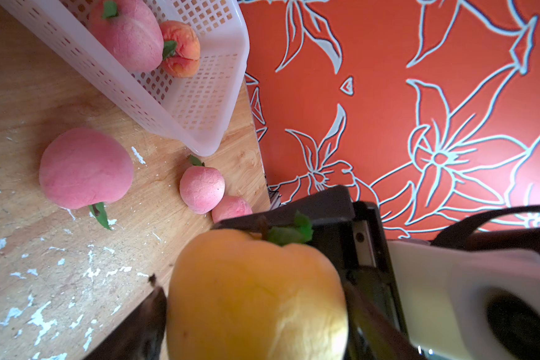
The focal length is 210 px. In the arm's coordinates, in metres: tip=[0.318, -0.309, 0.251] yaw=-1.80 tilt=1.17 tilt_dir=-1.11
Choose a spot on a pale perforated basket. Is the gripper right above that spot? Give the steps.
Pale perforated basket: at (197, 106)
Going straight down, the gripper lands at: (44, 254)
Gap right in the image ≈ 0.138 m
Gap up in the image ≈ 0.189 m
Image right, in the arm's axes = (cos(yaw), sin(yaw)) = (cos(-1.80), sin(-1.80)) = (-0.227, -0.974)
Image up, in the arm's axes = (-sin(yaw), cos(yaw)) = (0.974, -0.227)
Move = gap right × image right + gap up × image up = 0.138 × (-0.227, -0.974) + 0.189 × (0.974, -0.227) = (0.153, -0.177) m
Goal = tip + move = (0.318, -0.309) + (0.153, -0.177) = (0.471, -0.486) m
Distance to move = √(0.153² + (-0.177)²) = 0.234 m
Lined up (within 0.02 m)? 0.234 ≥ 0.02, so no
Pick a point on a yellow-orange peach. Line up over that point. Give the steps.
Yellow-orange peach: at (252, 299)
Going straight down, the gripper lands at: (44, 254)
Gap right in the image ≈ -0.025 m, ignoring height (the point only appears right of the landing spot because of the viewpoint)
Gap up in the image ≈ 0.009 m, ignoring height (the point only appears below the landing spot because of the viewpoint)
Image right, in the arm's axes = (cos(yaw), sin(yaw)) = (cos(-1.80), sin(-1.80)) = (-0.227, -0.974)
Image up, in the arm's axes = (-sin(yaw), cos(yaw)) = (0.974, -0.227)
Move = gap right × image right + gap up × image up = -0.025 × (-0.227, -0.974) + 0.009 × (0.974, -0.227) = (0.014, 0.022) m
Goal = tip + move = (0.318, -0.309) + (0.014, 0.022) = (0.332, -0.287) m
Distance to move = √(0.014² + 0.022²) = 0.026 m
Lined up to begin with (within 0.02 m)? 0.026 ≥ 0.02, so no
